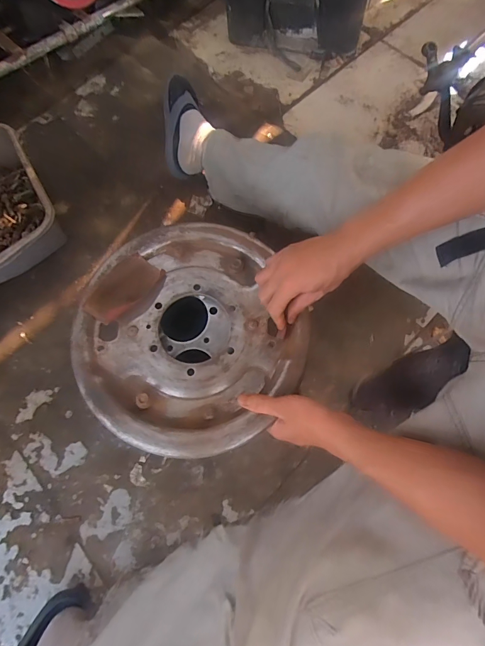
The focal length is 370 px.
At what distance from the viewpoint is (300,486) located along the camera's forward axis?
2.359 ft

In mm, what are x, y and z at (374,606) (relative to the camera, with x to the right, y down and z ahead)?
(116, 242, 357)

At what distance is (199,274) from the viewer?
0.52 meters

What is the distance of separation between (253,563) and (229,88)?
1005 mm

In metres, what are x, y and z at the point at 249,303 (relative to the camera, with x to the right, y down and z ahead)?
(0.010, -0.031, 0.514)

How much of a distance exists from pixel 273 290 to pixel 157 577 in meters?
0.40

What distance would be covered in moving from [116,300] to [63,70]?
33.00 inches

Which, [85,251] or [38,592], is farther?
[85,251]

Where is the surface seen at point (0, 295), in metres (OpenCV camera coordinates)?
(-0.518, -0.069, 0.812)

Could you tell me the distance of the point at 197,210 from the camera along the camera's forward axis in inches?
32.87

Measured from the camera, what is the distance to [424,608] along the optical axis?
1.120 feet

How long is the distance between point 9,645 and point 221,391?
57.8cm

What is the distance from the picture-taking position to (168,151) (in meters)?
0.79

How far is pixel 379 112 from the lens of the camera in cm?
88.6

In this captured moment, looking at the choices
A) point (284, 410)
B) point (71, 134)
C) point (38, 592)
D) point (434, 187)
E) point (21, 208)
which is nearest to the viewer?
point (434, 187)

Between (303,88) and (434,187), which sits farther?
(303,88)

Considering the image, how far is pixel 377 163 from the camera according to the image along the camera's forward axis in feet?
1.60

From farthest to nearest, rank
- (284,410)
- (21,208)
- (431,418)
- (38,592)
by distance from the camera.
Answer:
(21,208), (38,592), (284,410), (431,418)

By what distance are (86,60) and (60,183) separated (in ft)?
1.26

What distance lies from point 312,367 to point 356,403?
103 millimetres

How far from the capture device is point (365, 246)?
1.292 ft

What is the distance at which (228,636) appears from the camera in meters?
0.44
